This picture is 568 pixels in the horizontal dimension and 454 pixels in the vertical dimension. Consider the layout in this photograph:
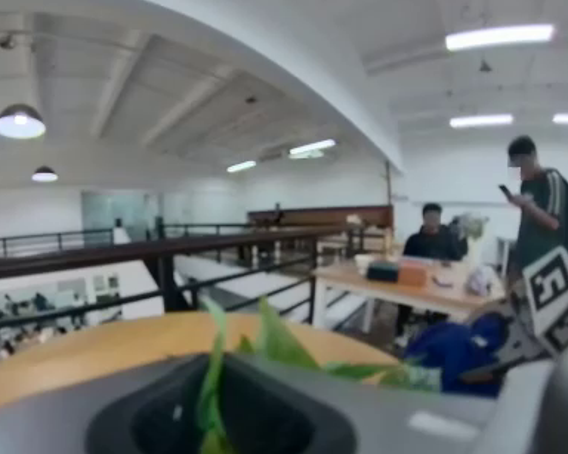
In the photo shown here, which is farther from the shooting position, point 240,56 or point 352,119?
point 352,119

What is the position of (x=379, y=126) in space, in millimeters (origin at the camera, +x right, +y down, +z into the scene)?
(1591, -1594, 3562)

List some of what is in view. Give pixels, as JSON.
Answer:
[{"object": "cloth", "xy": [459, 348]}]

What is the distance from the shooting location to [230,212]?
8054mm

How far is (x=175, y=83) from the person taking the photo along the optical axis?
11.138 ft

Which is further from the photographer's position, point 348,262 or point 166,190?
point 166,190

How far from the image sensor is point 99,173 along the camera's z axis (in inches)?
179.94

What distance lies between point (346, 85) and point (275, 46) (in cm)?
138.9

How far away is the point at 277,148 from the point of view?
6675 mm

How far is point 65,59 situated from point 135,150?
3.787 m

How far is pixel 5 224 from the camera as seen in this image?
2519 mm

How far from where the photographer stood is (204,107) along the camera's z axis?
4.223 meters

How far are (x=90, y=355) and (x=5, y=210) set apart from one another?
20.377 ft

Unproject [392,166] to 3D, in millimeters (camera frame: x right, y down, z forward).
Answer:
(2239, -1217, 4584)

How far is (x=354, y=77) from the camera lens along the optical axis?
278.7cm

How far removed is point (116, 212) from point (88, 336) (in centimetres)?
653.2

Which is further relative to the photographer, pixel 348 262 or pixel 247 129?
pixel 247 129

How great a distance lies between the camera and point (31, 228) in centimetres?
307.8
